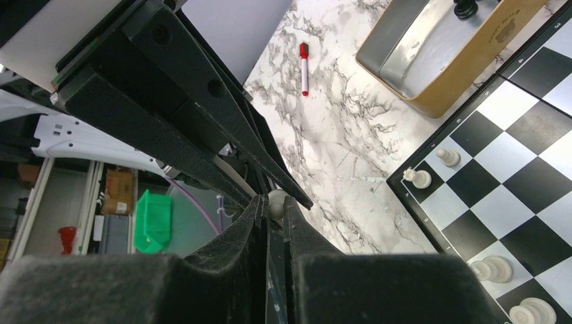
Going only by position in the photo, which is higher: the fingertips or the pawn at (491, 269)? the fingertips
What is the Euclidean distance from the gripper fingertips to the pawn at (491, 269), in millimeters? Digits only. 188
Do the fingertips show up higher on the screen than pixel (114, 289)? yes
